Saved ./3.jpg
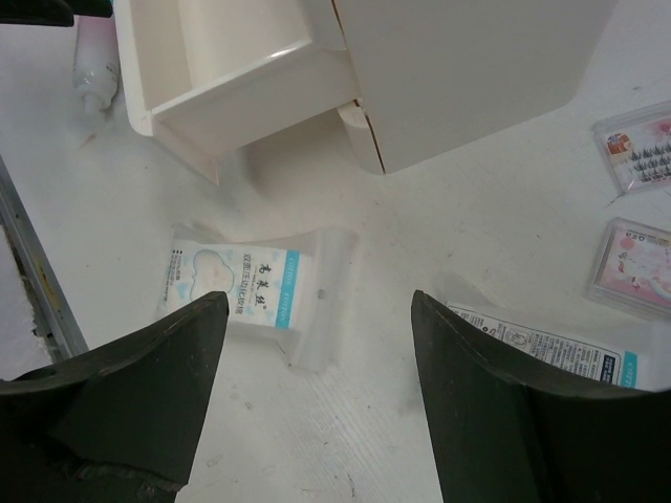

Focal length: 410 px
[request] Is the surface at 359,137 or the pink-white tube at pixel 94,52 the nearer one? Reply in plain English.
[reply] The surface at 359,137 and the pink-white tube at pixel 94,52 differ in depth, and the closer of them is the surface at 359,137.
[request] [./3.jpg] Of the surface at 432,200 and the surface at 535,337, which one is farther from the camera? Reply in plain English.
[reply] Comparing how far the surface at 535,337 and the surface at 432,200 are from the camera, the farther is the surface at 432,200.
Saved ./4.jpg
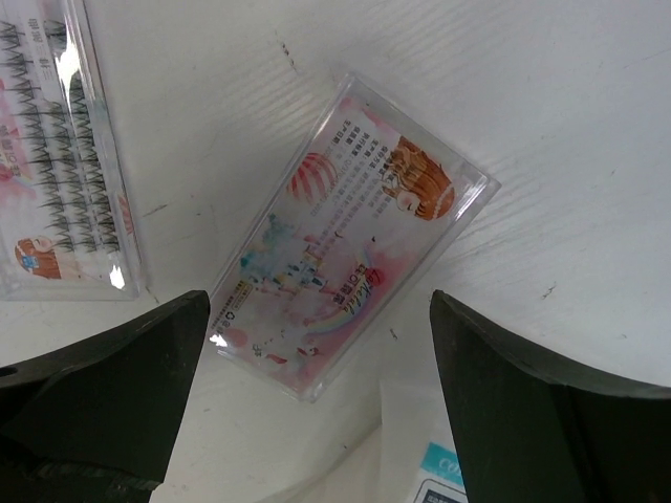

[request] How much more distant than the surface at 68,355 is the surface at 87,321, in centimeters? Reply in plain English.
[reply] In this image, the surface at 87,321 is behind the surface at 68,355 by roughly 8.9 centimeters.
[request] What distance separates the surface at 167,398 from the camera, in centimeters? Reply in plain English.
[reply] The picture puts the surface at 167,398 at a depth of 11.6 centimeters.
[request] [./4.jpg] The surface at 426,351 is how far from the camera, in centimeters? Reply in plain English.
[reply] From where the picture was taken, the surface at 426,351 is about 17.5 centimeters away.
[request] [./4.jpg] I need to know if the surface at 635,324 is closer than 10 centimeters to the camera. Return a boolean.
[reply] false
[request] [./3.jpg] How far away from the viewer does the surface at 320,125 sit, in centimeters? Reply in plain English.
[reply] The camera sees the surface at 320,125 at a depth of 39.6 centimeters.
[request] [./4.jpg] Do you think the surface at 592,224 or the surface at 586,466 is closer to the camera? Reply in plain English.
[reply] Between the surface at 586,466 and the surface at 592,224, the nearer to the camera turns out to be the surface at 586,466.
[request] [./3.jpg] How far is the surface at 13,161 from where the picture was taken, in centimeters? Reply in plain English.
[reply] Measured from the camera, the surface at 13,161 is 49.1 centimeters away.
